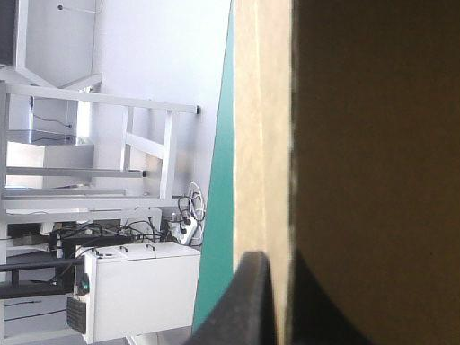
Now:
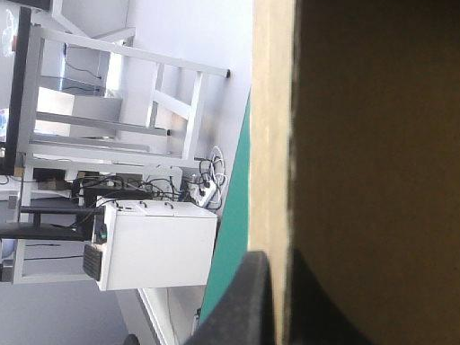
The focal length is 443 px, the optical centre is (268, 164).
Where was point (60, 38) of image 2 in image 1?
[26, 91]
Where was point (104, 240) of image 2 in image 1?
[87, 290]
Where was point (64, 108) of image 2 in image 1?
[35, 160]
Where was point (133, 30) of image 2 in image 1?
[100, 77]
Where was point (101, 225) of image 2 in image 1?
[83, 276]
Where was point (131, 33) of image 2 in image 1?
[98, 79]
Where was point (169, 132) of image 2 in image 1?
[144, 173]
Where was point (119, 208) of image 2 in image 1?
[100, 256]
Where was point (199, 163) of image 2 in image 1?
[177, 200]
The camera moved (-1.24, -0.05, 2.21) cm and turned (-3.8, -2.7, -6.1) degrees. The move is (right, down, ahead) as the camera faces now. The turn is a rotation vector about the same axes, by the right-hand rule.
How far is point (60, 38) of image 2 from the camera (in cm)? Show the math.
Match in image 1: (26, 91)
Lens distortion: small
Without the rotation = (26, 91) rotated by (3.8, 2.7, 6.1) degrees = (60, 38)
Parallax in x = 60 - 60 = 0 px, too small to triangulate
Depth: about 219.6 cm
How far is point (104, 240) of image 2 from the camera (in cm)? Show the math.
Match in image 1: (87, 290)
Lens distortion: small
Without the rotation = (87, 290) rotated by (3.8, 2.7, 6.1) degrees = (103, 239)
Parallax in x = 103 - 104 = -1 px, too small to triangulate
Depth: about 211.5 cm
